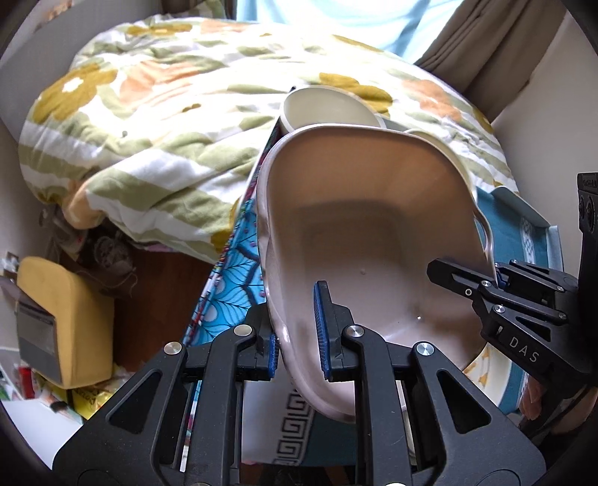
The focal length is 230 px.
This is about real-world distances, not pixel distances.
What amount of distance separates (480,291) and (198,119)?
21.99 inches

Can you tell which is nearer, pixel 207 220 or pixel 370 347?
pixel 370 347

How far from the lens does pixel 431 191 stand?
0.15 meters

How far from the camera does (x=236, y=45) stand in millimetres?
585

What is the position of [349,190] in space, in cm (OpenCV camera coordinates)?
(3.5, -2.8, 15.9)

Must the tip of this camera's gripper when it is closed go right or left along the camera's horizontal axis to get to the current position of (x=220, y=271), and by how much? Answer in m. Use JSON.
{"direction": "left", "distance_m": 0.062}

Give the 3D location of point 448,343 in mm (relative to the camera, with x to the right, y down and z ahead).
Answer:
(108, 82, 126)

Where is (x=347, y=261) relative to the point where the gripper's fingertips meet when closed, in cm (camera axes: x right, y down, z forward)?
(3.4, -1.3, 2.9)

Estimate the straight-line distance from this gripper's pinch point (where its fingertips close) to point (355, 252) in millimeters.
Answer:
56

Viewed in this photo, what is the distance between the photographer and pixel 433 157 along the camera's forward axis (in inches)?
5.39

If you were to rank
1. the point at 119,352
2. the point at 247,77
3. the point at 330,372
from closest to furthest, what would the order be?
the point at 330,372 → the point at 247,77 → the point at 119,352

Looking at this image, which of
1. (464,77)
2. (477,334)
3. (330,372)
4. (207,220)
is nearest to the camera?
(330,372)

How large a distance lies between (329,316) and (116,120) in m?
0.66

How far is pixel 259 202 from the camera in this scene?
0.315ft

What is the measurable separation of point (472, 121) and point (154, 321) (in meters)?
1.59

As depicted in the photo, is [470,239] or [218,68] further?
[218,68]

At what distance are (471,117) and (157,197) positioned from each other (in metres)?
1.18

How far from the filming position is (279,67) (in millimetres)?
587

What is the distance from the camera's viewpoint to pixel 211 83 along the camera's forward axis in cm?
51.3

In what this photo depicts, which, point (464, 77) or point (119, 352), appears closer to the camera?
point (119, 352)

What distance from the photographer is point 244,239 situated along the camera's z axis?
0.601 ft

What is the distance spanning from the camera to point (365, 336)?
0.07 m

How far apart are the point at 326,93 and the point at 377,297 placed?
215 millimetres

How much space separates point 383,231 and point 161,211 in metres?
0.43

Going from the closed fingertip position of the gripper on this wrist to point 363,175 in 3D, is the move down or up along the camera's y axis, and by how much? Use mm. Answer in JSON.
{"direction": "up", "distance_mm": 72}

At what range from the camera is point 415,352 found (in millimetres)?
64

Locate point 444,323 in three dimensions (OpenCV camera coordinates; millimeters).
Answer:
(109, 70, 138)
